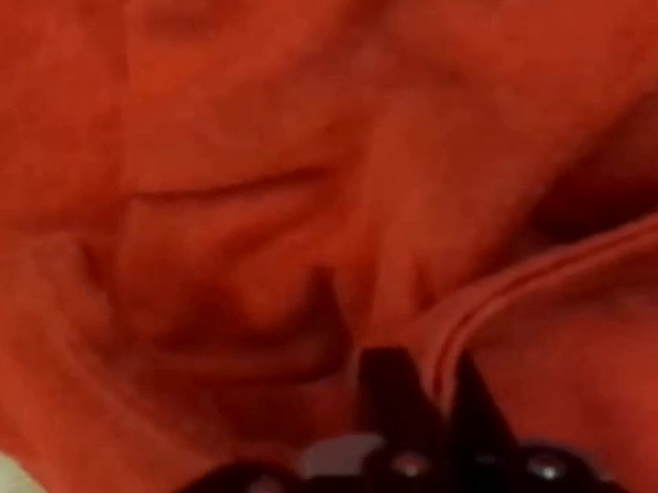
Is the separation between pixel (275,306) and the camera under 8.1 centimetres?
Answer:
No
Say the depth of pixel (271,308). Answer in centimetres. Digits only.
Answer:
18.4
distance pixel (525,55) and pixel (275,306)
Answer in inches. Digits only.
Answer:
2.5
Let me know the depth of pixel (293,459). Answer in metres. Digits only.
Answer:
0.182
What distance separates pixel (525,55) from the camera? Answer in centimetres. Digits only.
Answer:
15.1
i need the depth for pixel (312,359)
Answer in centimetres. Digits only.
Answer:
18.8
